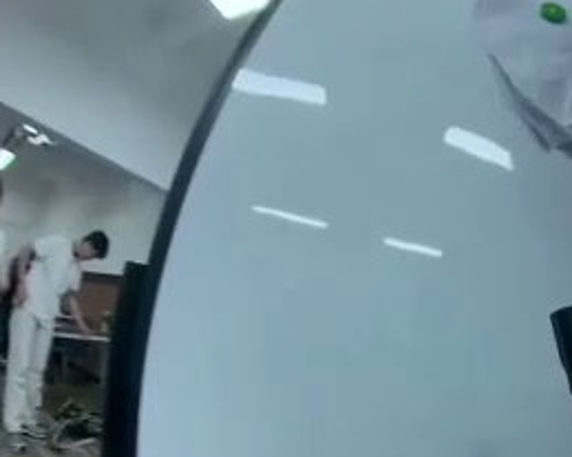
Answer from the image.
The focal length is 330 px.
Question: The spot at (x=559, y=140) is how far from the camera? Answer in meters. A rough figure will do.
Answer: 0.24 m

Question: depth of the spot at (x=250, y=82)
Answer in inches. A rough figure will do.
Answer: 15 in

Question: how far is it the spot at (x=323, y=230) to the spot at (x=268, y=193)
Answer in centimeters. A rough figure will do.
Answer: 6 cm

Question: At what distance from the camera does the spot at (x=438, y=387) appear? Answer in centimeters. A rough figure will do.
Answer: 21 cm

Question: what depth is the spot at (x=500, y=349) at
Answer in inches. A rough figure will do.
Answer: 8 in

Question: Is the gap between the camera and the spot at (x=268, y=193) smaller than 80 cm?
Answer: yep

